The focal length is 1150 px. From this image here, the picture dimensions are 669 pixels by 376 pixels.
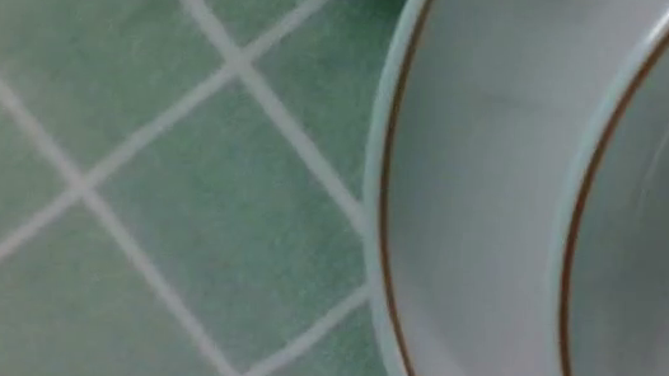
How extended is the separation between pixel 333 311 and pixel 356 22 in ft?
0.178

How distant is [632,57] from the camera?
0.604 feet

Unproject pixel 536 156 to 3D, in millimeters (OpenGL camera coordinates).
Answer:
(34, 5, -194)

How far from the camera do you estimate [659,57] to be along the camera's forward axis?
18.3 cm

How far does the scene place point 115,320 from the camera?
0.222 metres

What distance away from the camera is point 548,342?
19.1cm

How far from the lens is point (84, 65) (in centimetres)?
21.3

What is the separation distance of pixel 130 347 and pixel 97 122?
0.044 m

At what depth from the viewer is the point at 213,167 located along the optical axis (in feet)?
0.702

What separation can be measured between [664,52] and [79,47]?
104mm

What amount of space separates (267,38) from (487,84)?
0.138ft

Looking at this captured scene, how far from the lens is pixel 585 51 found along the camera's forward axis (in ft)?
0.624

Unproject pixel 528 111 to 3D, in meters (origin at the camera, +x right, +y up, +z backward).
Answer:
(0.033, 0.013, -0.193)

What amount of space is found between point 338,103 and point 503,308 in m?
0.047

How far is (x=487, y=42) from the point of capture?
0.629 feet

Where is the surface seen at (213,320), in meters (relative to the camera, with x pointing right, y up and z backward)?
(-0.023, -0.025, -0.220)

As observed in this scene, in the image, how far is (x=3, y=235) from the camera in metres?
0.220

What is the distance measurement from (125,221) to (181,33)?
0.121ft
